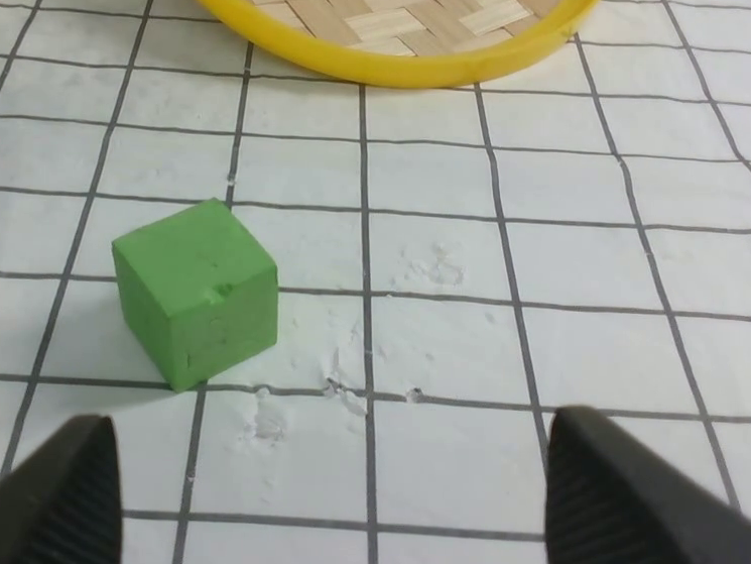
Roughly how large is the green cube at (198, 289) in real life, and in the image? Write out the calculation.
Actual size ≈ 4.7 cm
Edges: (161, 219), (238, 362)
Size in the image = √((238 - 161)² + (362 - 219)²) = 162 px
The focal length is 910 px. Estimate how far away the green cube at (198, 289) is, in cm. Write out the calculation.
Depth = focal length × actual size / size in the image = 910 × 4.7 / 162 = 26.4 cm
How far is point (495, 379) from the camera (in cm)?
26.8
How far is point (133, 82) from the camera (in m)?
0.373
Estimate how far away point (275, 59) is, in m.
0.390
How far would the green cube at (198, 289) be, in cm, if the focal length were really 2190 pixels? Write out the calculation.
Depth = focal length × actual size / size in the image = 2190 × 4.7 / 162 = 63.5 cm
